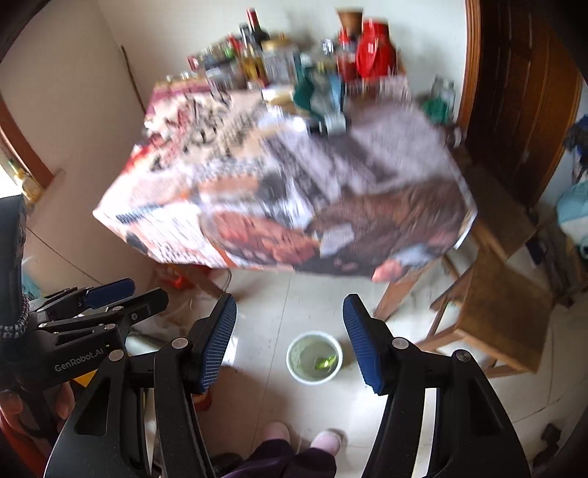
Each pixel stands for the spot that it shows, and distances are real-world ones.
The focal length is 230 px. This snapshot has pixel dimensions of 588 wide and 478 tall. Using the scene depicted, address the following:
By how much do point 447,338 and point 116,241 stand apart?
1.327m

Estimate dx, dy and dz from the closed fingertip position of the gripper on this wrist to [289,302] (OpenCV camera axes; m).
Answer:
(0.009, 0.223, 0.841)

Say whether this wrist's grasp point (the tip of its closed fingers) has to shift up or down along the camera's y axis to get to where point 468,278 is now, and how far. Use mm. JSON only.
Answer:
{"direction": "down", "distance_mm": 66}

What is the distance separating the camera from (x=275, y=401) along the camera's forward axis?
74.7cm

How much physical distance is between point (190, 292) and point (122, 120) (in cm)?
96.6

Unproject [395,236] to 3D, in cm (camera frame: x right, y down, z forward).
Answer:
(14.6, -0.9, 28.1)

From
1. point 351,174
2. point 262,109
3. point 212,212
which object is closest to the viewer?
point 351,174

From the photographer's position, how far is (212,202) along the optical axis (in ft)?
1.037

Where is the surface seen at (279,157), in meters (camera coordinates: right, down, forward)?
(-0.012, -0.136, 0.341)

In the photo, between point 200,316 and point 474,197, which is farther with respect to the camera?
point 200,316

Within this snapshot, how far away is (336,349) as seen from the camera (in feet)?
2.255

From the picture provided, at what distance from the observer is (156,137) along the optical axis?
0.528 m

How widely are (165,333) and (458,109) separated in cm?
163.6

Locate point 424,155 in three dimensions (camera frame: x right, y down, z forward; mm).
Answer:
(211, -134, 283)

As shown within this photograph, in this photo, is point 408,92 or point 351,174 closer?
point 351,174

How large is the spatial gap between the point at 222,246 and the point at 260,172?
158mm

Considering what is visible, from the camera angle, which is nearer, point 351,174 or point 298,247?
point 351,174

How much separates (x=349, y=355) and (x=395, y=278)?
0.560 meters

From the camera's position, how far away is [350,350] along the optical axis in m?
0.803

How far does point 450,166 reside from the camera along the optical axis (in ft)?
0.857

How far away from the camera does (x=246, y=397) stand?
773 mm

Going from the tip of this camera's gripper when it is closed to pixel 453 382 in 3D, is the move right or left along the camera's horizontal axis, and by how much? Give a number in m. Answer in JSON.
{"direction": "right", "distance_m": 0.057}

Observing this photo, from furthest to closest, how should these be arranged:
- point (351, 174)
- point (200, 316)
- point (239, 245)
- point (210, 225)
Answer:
point (200, 316) → point (239, 245) → point (210, 225) → point (351, 174)

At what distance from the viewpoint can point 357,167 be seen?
29.3 cm

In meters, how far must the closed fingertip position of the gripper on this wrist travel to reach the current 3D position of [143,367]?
0.087

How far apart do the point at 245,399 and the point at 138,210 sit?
826 millimetres

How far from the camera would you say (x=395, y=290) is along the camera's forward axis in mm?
511
